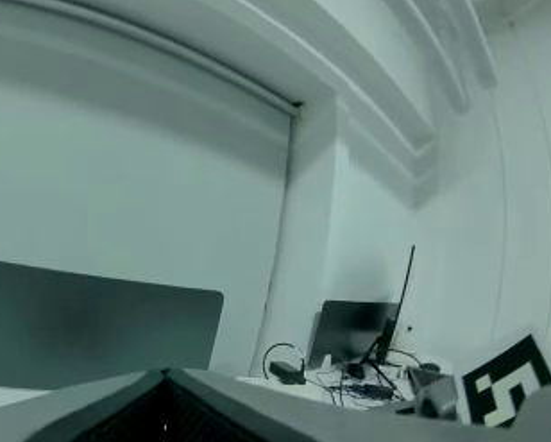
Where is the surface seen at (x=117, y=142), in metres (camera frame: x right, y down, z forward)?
(-0.451, -0.248, 0.692)

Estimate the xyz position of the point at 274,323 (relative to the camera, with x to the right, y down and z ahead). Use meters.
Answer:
(0.011, 0.402, 1.061)

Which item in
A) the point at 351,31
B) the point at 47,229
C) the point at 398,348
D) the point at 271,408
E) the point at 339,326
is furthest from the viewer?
the point at 398,348

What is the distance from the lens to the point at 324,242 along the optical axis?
3.376ft

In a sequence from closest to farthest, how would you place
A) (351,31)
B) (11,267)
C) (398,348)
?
(11,267), (351,31), (398,348)

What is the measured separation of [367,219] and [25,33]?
153.1cm

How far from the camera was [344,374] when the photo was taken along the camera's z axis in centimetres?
94.4

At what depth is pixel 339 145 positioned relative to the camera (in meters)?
1.11

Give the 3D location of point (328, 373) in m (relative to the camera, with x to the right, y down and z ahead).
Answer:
(0.215, 0.529, 0.926)

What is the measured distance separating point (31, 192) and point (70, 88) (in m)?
0.34

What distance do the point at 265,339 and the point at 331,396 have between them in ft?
1.30

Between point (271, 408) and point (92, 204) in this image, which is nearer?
point (271, 408)

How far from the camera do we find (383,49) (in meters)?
1.33

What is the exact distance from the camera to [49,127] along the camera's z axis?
54.7cm

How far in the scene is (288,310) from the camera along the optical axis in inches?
40.97

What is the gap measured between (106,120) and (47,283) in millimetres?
541

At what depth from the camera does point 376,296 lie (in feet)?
4.79

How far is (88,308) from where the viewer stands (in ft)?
1.30

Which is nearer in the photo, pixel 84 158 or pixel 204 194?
pixel 84 158

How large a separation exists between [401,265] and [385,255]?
10.75 inches

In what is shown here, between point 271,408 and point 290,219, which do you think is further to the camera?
point 290,219

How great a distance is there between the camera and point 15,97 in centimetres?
47.3

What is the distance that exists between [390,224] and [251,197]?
89.3 cm
